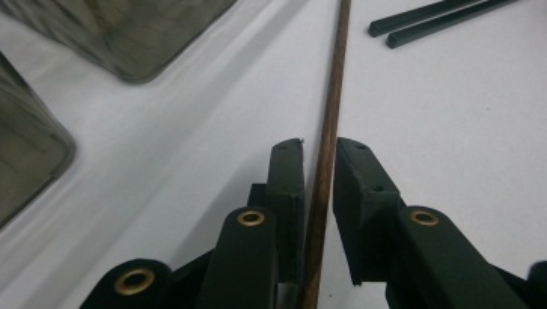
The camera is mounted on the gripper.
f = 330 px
line length the point at (484, 0) to the point at (385, 8) (centimeters) = 7
more remote of the point at (484, 0) and the point at (85, 11) = point at (484, 0)
depth at the point at (157, 246) (centimeters) = 11
the point at (77, 291) depth (centimeters) = 10
d(the point at (85, 11), the point at (83, 284)) (centimeters) = 9
distance from camera to the point at (385, 8) (centimeters) = 18
